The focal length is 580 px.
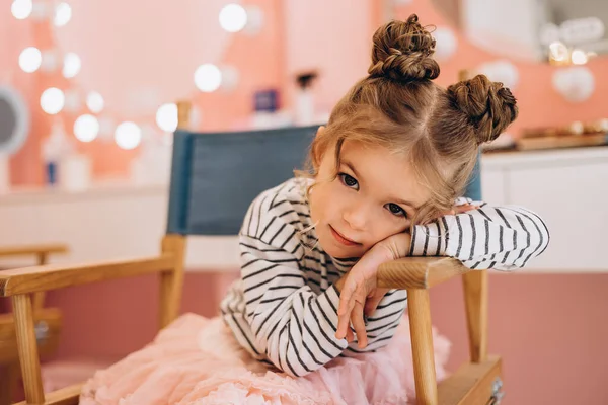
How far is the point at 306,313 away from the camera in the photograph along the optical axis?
2.34 ft

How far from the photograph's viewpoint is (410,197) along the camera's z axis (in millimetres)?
660

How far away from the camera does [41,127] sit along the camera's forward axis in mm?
2301

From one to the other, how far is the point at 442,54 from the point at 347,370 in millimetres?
1091

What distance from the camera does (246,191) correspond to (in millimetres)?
1186

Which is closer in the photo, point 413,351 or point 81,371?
point 413,351

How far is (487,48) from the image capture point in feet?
5.18

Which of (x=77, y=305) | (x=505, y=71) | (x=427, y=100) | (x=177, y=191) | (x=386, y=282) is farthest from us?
(x=77, y=305)

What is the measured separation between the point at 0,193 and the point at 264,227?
4.74 ft

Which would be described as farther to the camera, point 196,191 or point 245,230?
point 196,191

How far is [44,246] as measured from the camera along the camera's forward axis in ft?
5.13

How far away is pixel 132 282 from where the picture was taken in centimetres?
224

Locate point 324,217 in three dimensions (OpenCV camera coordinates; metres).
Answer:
(0.03, 0.02, 0.71)

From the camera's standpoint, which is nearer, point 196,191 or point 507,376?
point 196,191

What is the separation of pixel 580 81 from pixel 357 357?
1017 millimetres

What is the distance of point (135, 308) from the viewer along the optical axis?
2230 mm

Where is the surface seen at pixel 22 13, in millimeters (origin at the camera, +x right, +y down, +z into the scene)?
(-1086, -730, 2256)

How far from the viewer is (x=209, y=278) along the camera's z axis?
6.85 ft

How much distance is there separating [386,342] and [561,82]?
97 cm

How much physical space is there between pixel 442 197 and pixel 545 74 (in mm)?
1017

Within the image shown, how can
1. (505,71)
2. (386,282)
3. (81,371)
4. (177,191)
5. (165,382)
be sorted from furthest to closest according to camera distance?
1. (81,371)
2. (505,71)
3. (177,191)
4. (165,382)
5. (386,282)

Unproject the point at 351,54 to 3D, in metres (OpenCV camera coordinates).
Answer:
(0.14, -0.44, 1.73)

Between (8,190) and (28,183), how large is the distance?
0.33 metres
